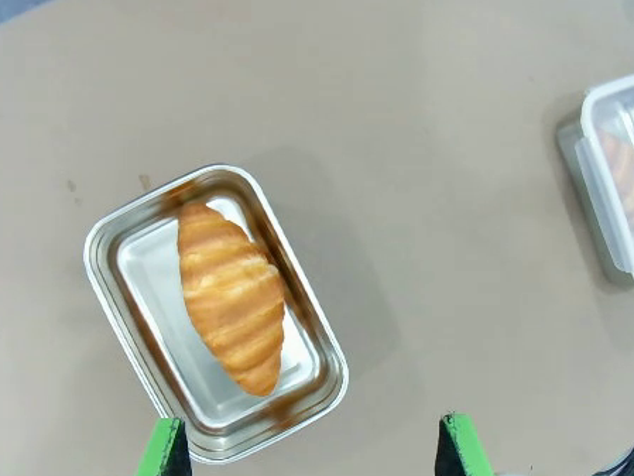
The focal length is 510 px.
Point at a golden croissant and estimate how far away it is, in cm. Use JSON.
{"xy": [232, 297], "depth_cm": 33.7}
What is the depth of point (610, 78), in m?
0.421
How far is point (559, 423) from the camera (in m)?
0.425
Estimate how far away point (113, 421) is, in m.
0.374
